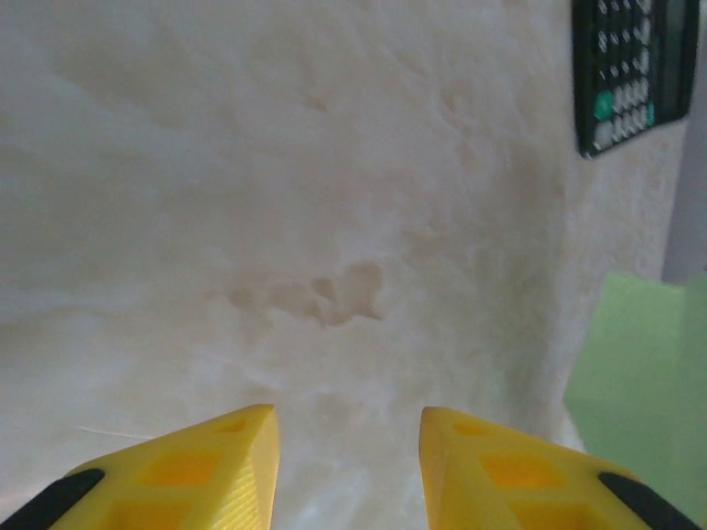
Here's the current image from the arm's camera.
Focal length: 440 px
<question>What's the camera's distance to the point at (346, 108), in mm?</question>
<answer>171</answer>
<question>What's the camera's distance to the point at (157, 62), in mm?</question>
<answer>121</answer>
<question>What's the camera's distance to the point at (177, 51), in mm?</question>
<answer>125</answer>
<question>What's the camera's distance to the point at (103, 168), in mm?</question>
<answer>116</answer>
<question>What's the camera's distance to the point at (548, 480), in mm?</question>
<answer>66</answer>
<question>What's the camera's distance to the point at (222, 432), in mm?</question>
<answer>77</answer>
